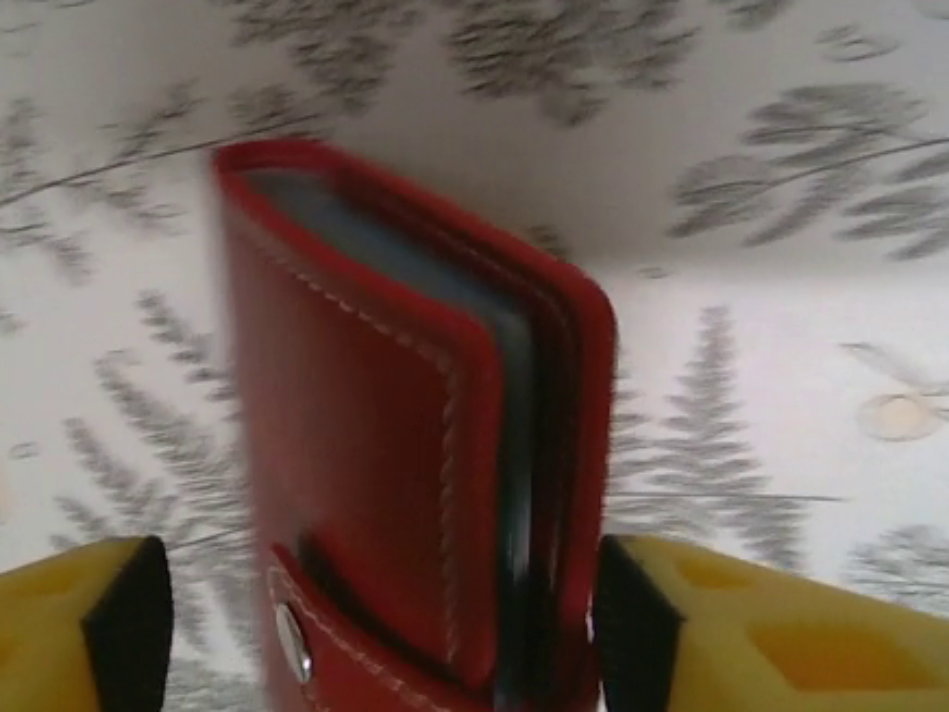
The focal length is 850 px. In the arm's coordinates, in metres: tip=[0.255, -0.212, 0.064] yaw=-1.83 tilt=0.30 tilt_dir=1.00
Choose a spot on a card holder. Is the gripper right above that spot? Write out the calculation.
Card holder: at (401, 460)
Where the gripper would land: (413, 493)
Gap right in the picture ≈ -0.002 m
Gap up in the picture ≈ 0.004 m
Picture right, in the arm's axes = (cos(yaw), sin(yaw)) = (cos(-1.83), sin(-1.83)) = (-0.256, -0.967)
Picture up, in the arm's axes = (-sin(yaw), cos(yaw)) = (0.967, -0.256)
Move = gap right × picture right + gap up × picture up = -0.002 × (-0.256, -0.967) + 0.004 × (0.967, -0.256) = (0.004, 0.001) m
Goal = tip + move = (0.255, -0.212) + (0.004, 0.001) = (0.259, -0.211) m
Distance to move = √(0.004² + 0.001²) = 0.004 m
Lined up (within 0.02 m)? 0.004 < 0.02, so yes
